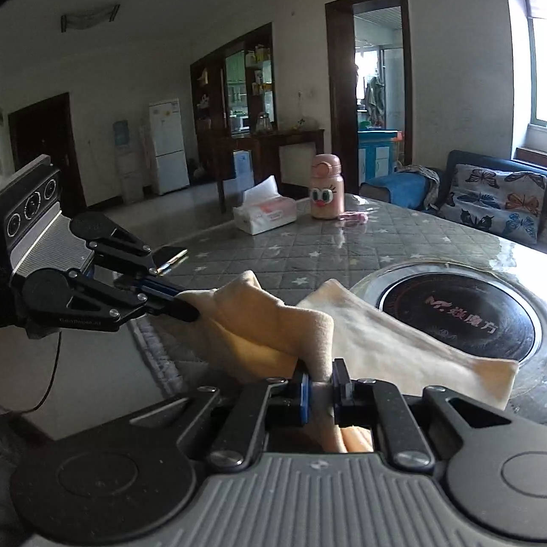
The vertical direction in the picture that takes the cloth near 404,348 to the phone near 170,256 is up.
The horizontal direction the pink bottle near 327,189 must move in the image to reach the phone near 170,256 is left.
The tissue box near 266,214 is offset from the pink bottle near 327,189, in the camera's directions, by 13.7 centimeters to the left, 6.6 centimeters down and 2.5 centimeters back.
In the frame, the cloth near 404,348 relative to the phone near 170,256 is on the right.
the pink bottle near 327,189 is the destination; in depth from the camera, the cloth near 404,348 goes farther
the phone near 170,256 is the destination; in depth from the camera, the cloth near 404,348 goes farther
